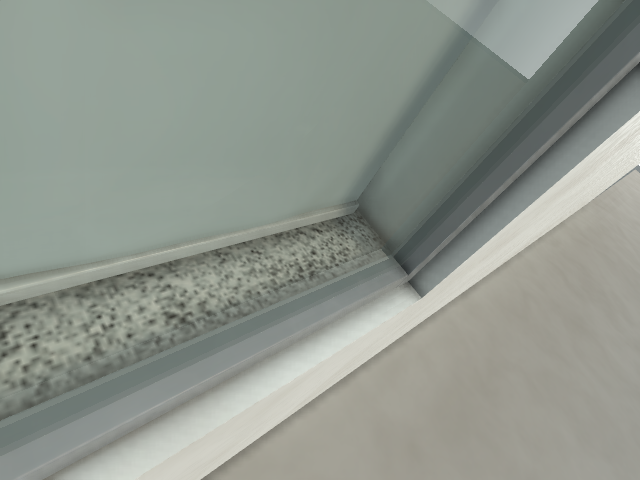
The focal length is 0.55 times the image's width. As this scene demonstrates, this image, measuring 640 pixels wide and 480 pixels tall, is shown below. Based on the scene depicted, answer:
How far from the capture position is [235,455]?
1.233 m

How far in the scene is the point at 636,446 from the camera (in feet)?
7.132

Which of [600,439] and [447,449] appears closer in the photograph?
[447,449]

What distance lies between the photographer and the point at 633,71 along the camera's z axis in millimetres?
416

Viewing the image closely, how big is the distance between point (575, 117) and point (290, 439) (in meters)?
1.332

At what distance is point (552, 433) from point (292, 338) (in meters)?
2.147

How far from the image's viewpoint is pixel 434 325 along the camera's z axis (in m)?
2.081

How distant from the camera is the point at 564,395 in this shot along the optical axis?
218.6cm

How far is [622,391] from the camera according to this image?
2479 millimetres

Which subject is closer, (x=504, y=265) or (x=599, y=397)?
(x=599, y=397)

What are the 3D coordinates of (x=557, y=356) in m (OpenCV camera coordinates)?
(1.573, 0.772, 2.411)

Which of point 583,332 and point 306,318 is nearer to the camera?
point 306,318

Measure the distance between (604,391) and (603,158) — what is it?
2.495 m

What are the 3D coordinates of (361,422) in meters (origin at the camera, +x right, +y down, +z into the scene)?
(0.172, 0.756, 1.508)

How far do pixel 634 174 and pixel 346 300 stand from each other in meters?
10.448

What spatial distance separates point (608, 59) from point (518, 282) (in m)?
2.757

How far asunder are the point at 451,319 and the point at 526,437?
67.5 centimetres

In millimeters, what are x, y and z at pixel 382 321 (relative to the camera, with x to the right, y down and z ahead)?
(104, 136, 606)

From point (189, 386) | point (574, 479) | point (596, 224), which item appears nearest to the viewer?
point (189, 386)

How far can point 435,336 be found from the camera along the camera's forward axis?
6.651 feet

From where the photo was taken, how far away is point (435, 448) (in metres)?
1.580

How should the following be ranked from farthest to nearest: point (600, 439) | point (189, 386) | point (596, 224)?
point (596, 224) > point (600, 439) > point (189, 386)

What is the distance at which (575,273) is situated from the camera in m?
3.376
